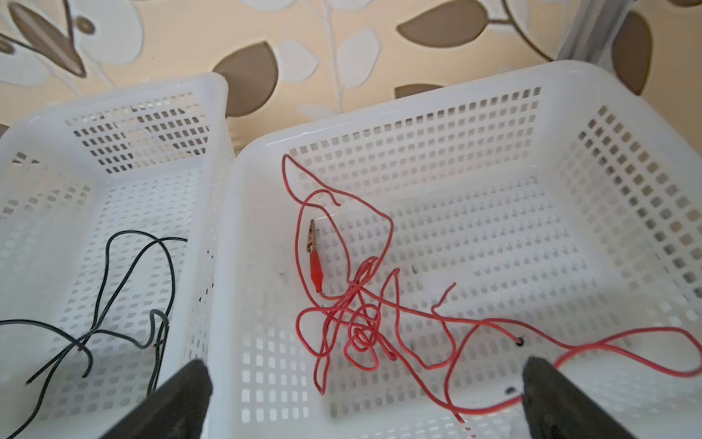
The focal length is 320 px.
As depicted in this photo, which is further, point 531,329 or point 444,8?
point 444,8

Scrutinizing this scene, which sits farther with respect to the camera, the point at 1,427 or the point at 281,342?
the point at 1,427

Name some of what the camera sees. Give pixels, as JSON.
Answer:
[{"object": "black cable", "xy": [156, 323]}, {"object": "red cable", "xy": [359, 295]}]

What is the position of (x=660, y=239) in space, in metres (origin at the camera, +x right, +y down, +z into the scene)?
(0.240, 0.014, 0.234)

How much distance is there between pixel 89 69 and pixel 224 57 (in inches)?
5.80

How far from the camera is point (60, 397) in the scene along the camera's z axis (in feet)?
1.060

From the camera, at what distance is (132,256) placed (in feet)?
1.270

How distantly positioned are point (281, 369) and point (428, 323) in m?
0.131

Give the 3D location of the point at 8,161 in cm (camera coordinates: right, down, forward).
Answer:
(-37.3, -6.1, 36.1)

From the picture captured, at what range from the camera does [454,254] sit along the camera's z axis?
1.030 feet

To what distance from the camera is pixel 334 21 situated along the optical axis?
13.37 inches

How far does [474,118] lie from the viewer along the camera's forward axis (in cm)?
29.9

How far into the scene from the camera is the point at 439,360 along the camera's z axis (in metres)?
0.275

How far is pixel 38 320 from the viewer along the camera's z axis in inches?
14.02

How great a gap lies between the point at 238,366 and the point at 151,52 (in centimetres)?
33.2

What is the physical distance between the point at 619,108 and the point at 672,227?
0.097 m

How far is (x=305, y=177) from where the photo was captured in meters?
0.325
